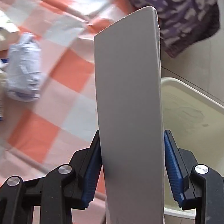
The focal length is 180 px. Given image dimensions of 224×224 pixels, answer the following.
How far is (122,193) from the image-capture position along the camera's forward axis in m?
0.106

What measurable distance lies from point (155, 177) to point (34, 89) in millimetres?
183

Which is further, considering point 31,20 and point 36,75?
point 31,20

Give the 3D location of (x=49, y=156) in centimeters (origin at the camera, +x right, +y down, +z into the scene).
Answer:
(-8.4, 6.0, 22.2)

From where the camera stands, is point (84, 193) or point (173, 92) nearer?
point (84, 193)

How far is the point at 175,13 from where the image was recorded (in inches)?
14.16

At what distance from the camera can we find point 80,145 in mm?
236

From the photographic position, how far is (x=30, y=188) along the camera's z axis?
0.254 feet

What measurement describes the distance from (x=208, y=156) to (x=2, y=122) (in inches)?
16.54

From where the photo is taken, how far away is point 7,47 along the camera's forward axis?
8.62 inches

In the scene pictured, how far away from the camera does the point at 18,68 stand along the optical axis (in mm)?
198

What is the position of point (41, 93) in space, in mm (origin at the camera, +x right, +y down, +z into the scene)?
(-102, -25, 243)

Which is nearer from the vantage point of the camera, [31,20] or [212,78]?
[31,20]

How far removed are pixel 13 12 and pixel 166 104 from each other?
369 millimetres

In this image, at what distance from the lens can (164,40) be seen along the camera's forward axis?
41.4 cm

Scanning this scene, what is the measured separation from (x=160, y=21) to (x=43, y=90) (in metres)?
0.343

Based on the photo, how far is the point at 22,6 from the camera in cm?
27.3
